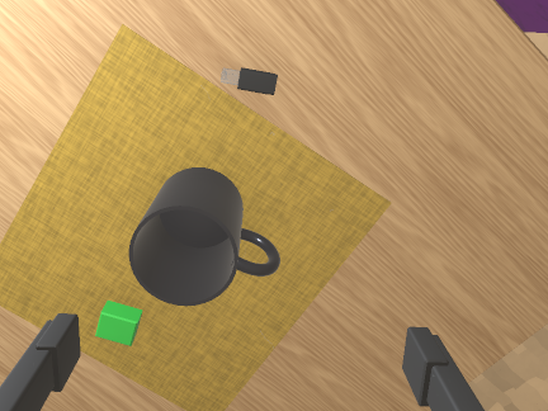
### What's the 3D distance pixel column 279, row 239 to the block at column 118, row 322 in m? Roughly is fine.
0.17

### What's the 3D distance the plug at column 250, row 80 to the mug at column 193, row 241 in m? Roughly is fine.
0.16

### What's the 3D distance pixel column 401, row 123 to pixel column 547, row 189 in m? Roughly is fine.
0.15

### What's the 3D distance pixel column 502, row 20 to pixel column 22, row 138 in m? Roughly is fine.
0.43

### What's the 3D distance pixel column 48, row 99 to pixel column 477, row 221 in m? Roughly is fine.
0.40

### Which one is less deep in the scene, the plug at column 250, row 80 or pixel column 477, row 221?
plug at column 250, row 80

